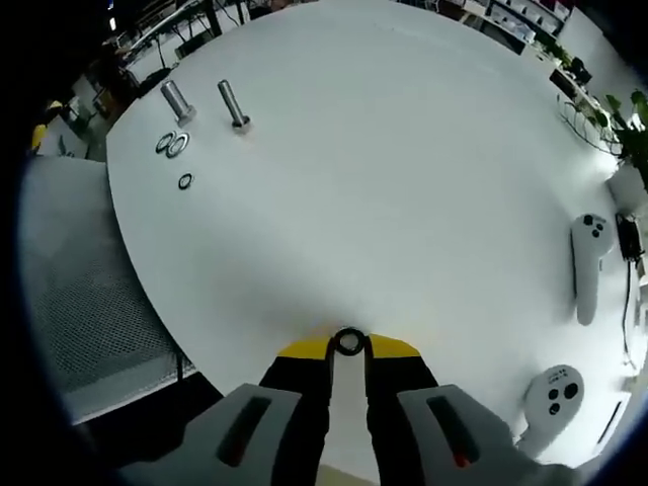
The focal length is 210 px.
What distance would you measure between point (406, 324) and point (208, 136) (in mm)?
255

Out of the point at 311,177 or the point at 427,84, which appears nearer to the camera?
the point at 311,177

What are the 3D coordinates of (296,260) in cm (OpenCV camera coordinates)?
(-3.0, 1.2, 14.0)

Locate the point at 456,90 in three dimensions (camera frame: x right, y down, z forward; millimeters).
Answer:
(153, -203, 202)

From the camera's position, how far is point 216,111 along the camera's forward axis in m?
0.188

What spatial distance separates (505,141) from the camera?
0.178 metres

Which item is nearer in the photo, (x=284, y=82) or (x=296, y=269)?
(x=296, y=269)

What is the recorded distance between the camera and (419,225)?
5.78 inches

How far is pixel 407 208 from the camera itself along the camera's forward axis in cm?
15.1

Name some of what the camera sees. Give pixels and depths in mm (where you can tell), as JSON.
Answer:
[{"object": "small dark washer", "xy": [349, 341], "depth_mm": 124}, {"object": "thick stud", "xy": [178, 101]}, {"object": "thin stud", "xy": [233, 105], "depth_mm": 145}]

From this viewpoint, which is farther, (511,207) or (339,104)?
(339,104)

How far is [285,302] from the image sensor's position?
5.20 inches

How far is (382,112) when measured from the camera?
0.590 ft

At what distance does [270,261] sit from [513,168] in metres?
0.255

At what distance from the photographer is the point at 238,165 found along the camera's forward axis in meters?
0.162

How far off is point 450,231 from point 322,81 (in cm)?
21.3

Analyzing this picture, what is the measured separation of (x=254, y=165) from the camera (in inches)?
6.37

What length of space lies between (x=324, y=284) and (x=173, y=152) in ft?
0.744
